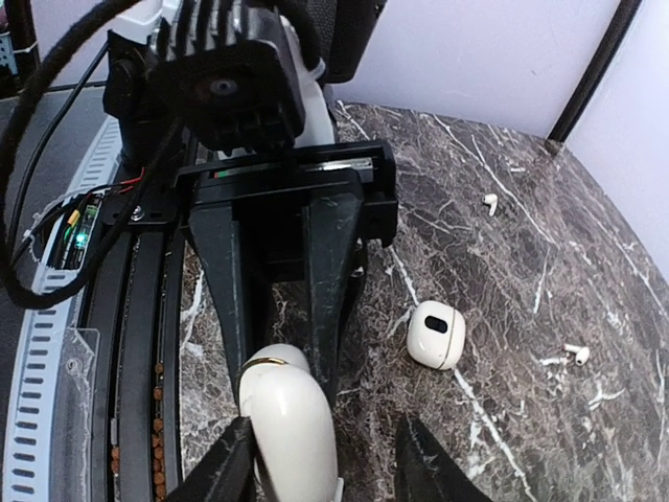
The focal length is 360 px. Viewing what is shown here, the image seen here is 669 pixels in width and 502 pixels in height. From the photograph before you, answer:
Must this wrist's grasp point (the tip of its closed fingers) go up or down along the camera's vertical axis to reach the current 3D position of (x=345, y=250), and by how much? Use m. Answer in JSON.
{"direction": "up", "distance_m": 0.052}

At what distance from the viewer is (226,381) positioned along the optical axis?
0.723ft

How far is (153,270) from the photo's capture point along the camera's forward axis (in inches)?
10.26

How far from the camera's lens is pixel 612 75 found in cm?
50.7

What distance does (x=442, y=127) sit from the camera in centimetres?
51.4

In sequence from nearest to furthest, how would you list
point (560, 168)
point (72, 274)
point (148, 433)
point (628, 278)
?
point (148, 433)
point (72, 274)
point (628, 278)
point (560, 168)

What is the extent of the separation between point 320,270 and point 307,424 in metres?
0.05

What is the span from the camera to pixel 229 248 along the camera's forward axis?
0.13 metres

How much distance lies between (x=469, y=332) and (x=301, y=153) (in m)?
0.22

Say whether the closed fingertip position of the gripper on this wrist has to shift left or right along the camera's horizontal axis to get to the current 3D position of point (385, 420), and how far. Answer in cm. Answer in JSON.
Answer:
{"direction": "right", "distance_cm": 4.1}

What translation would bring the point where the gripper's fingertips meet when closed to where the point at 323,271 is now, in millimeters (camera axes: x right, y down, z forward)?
(-1, -45, 30)

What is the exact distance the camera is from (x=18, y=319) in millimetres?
201

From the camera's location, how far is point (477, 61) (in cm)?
52.7

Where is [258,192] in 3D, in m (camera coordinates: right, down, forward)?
(-0.025, -0.023, 0.136)

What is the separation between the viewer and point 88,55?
39.9 centimetres

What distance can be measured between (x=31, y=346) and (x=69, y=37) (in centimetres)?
23.2

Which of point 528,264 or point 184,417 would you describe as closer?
point 184,417

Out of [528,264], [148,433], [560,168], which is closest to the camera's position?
[148,433]

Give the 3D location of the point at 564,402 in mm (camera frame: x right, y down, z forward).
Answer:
(215, 134, 251)

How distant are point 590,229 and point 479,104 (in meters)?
0.31

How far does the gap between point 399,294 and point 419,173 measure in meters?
0.18

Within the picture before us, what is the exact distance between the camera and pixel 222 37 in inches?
2.66

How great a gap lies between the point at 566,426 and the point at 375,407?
0.589 feet

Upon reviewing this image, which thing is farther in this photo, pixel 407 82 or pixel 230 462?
pixel 407 82

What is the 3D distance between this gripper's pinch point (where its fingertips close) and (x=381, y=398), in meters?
0.15

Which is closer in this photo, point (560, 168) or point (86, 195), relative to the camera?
point (86, 195)

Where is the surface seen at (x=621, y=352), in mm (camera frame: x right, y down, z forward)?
(337, 114, 299)
